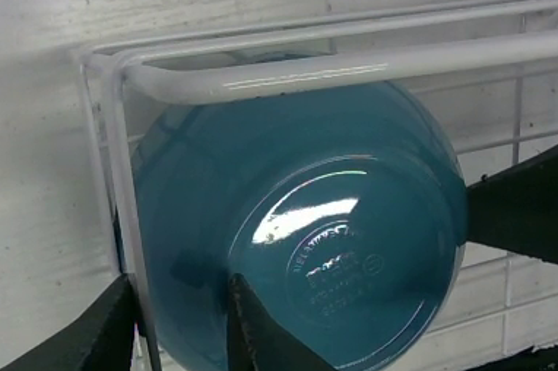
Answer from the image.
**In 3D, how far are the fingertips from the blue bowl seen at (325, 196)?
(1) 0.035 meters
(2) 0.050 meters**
2

